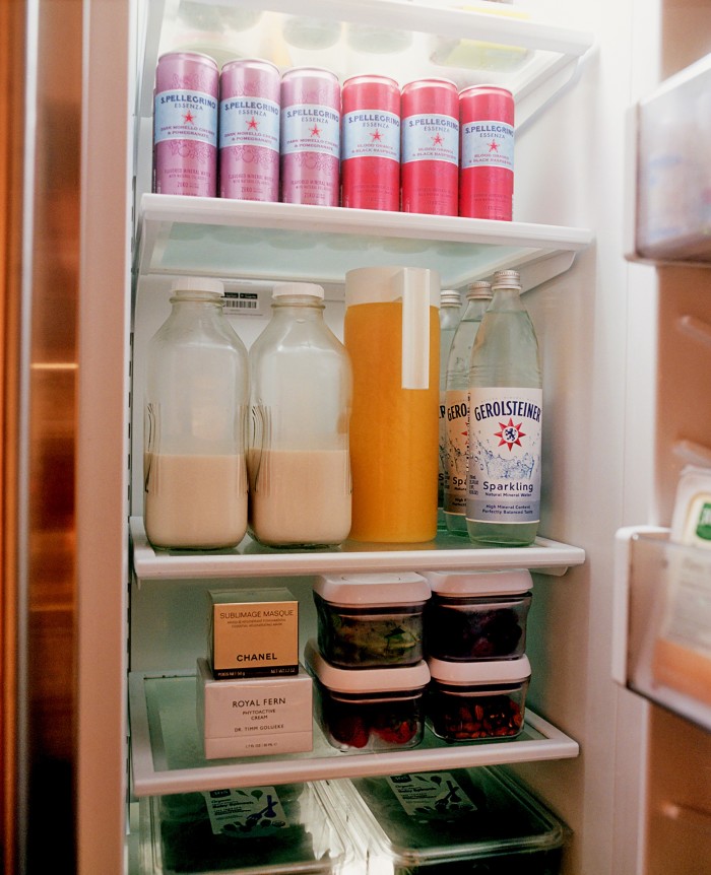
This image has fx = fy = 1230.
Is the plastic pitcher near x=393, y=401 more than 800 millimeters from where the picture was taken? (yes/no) Yes.
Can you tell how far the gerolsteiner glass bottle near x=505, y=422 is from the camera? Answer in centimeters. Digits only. 125.3
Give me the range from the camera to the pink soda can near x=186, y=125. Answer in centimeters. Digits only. 121.4
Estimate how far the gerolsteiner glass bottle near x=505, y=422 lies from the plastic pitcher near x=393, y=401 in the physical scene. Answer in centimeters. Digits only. 11.6
